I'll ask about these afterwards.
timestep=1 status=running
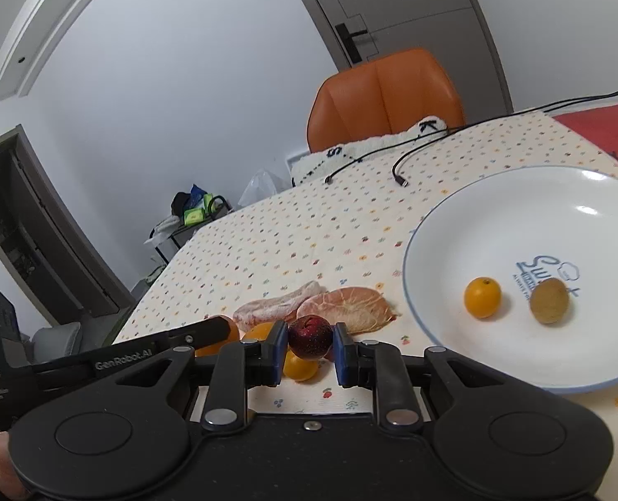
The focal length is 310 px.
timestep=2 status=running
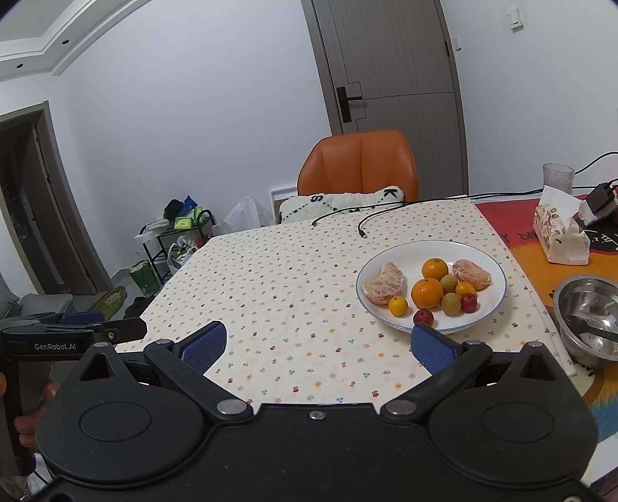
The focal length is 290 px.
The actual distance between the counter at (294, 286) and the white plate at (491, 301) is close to 1.0 ft.
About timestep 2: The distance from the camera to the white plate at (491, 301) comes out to 1.0 ft.
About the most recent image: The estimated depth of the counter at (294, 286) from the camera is 1.6 ft.
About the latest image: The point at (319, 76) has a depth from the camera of 5.1 ft.
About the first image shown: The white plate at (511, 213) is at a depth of 0.7 ft.
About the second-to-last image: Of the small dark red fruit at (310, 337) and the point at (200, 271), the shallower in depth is the small dark red fruit at (310, 337).
